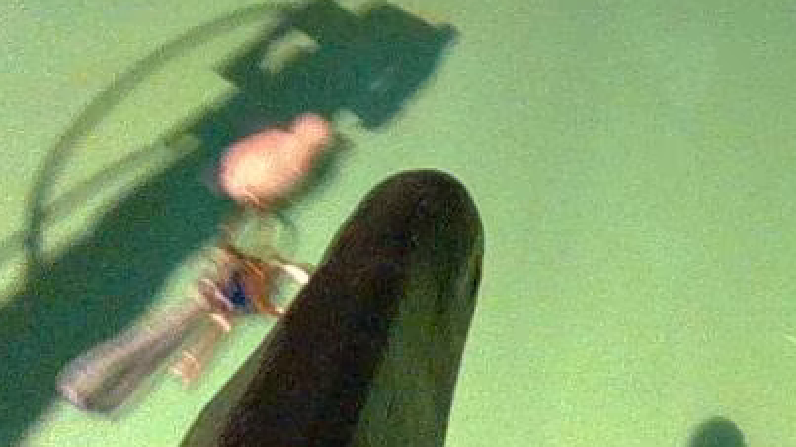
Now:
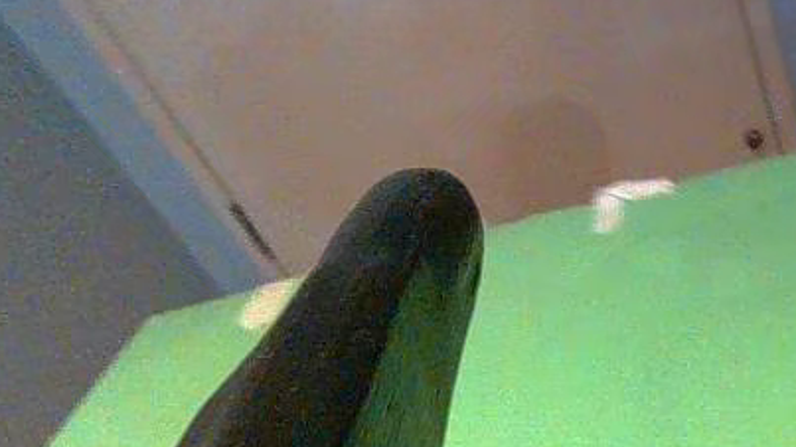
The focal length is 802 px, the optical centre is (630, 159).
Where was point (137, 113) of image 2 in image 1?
out of view
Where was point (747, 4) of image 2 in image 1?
out of view
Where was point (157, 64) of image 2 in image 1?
out of view
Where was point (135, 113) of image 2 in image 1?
out of view
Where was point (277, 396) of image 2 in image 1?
on the gripper
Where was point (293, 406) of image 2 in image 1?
on the gripper
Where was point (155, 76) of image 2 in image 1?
out of view
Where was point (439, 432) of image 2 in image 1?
on the gripper
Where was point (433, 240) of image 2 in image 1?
on the gripper
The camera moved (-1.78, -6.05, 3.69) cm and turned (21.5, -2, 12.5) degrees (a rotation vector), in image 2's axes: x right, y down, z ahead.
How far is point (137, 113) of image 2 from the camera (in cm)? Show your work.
Same point in image 1: out of view, so can't triangulate
Depth: about 110.6 cm
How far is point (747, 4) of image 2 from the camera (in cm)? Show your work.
Same point in image 1: out of view, so can't triangulate
Depth: about 101.7 cm
